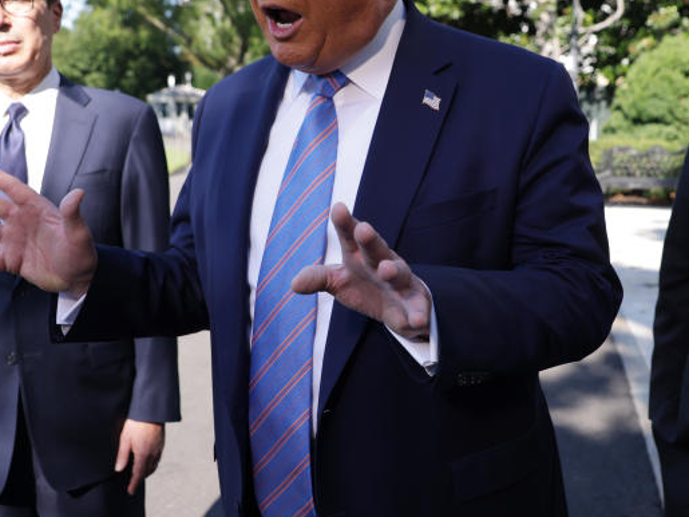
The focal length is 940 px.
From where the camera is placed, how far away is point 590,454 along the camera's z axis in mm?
5023

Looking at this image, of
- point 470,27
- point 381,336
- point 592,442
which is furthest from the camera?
point 470,27

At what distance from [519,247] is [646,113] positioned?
17.2 m

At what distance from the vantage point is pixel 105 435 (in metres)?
2.75

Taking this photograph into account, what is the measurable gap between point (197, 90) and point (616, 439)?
6556 centimetres

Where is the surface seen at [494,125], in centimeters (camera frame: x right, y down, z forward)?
(29, -26, 178)

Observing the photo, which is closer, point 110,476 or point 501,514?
point 501,514

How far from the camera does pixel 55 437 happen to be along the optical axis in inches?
107

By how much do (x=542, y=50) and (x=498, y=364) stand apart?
18.4 m

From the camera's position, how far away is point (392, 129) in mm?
1787

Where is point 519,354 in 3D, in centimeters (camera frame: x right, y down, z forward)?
(29, 16, 153)

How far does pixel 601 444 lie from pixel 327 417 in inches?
150

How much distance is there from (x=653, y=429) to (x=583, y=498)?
2.15 metres

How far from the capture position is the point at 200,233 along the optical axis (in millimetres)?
2101

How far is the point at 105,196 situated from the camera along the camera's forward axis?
2812mm

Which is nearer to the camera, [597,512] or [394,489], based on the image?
[394,489]

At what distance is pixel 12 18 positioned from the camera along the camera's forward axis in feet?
8.85

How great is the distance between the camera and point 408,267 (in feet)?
4.89

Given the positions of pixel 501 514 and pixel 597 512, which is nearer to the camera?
pixel 501 514

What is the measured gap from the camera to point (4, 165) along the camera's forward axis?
2759mm

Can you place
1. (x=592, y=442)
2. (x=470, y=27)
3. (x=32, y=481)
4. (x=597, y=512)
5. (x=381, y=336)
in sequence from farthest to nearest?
(x=470, y=27) → (x=592, y=442) → (x=597, y=512) → (x=32, y=481) → (x=381, y=336)

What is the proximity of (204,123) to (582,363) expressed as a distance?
5082 millimetres

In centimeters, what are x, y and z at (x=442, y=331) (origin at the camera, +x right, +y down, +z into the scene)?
(15, 11, 147)
